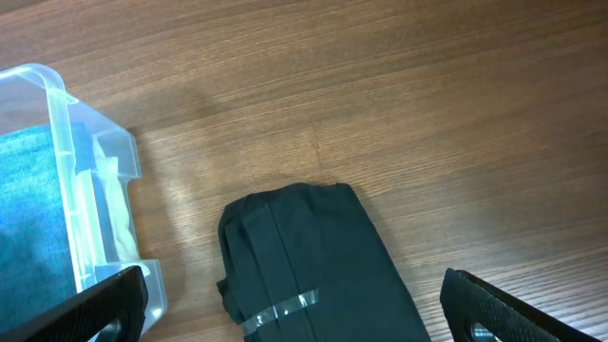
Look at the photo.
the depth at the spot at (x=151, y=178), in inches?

15.0

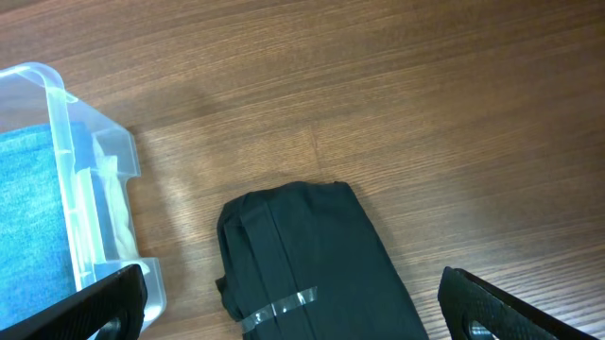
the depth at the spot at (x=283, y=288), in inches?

12.0

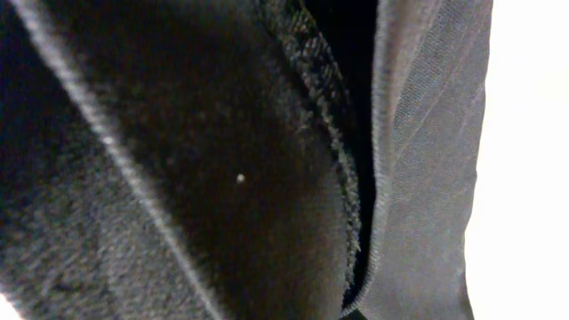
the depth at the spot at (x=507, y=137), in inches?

10.6

